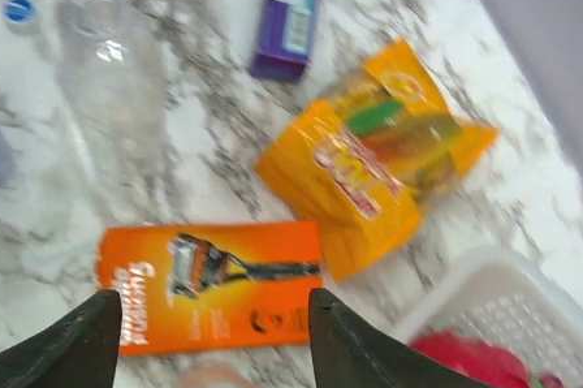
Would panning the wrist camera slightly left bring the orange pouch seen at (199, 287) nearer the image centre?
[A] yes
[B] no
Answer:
A
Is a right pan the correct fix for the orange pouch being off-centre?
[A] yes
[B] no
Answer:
B
